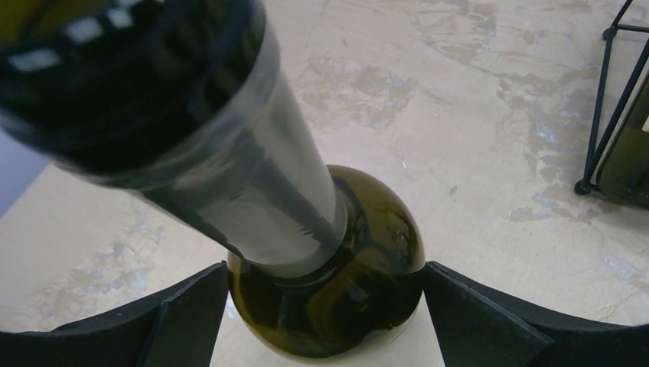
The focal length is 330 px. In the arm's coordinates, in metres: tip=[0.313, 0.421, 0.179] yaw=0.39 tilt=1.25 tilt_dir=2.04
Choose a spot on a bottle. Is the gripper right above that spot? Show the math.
Bottle: at (623, 173)
Going straight down, the gripper lands at: (365, 317)
Offset right in the picture ≈ 0.205 m
Offset up in the picture ≈ 0.086 m
Picture right, in the arm's axes = (cos(yaw), sin(yaw)) = (cos(0.39), sin(0.39)) = (0.925, 0.380)
Picture up, in the arm's axes = (-sin(yaw), cos(yaw)) = (-0.380, 0.925)
Move = offset right × picture right + offset up × picture up = 0.205 × (0.925, 0.380) + 0.086 × (-0.380, 0.925) = (0.157, 0.157) m
New position = tip + move = (0.313, 0.421) + (0.157, 0.157) = (0.470, 0.578) m
Distance to move = √(0.157² + 0.157²) = 0.222 m
Lined up (within 0.02 m)? 0.222 ≥ 0.02, so no
